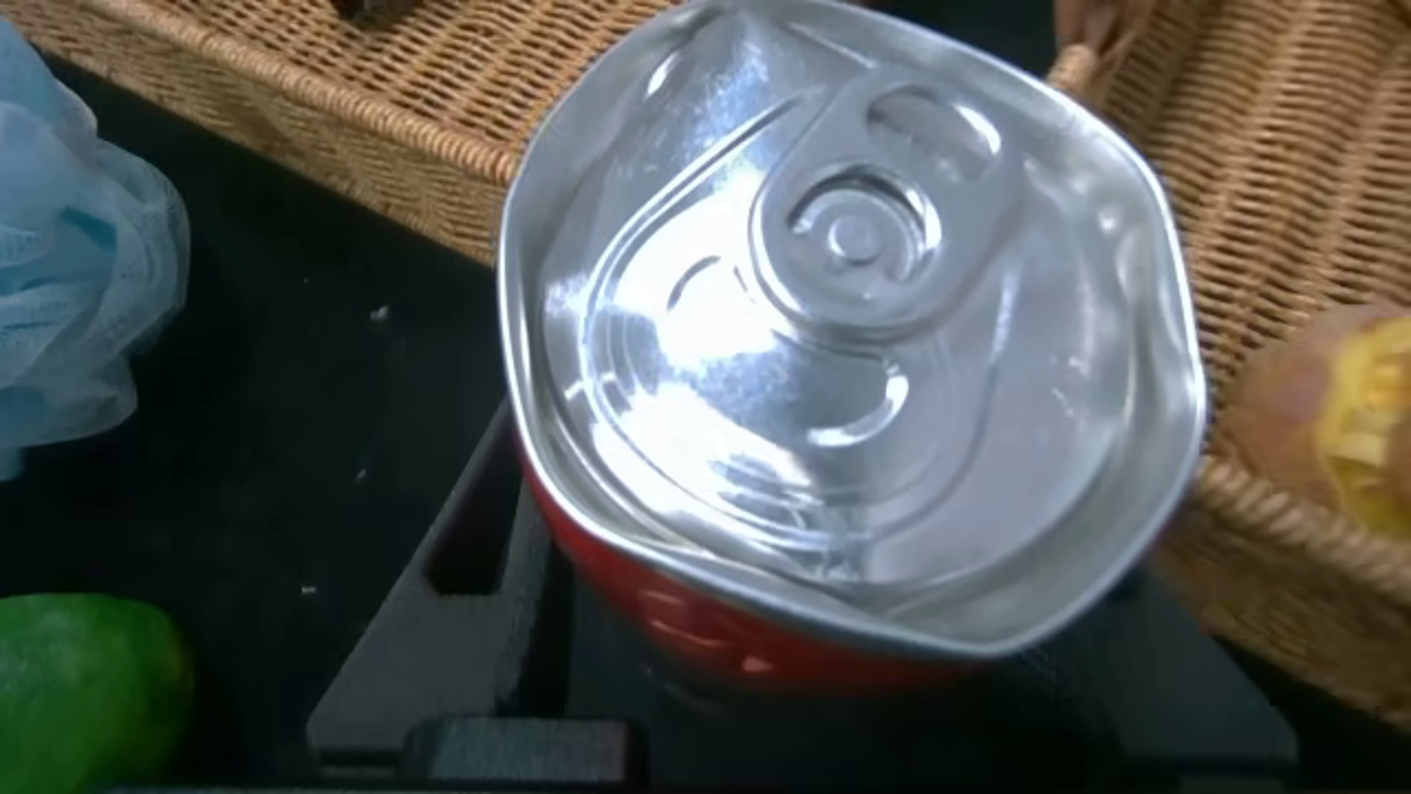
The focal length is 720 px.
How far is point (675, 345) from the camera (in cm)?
8.6
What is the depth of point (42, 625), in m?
0.16
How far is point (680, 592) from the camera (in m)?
0.08
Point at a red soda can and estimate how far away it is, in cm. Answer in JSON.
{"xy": [849, 331], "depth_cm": 8.3}
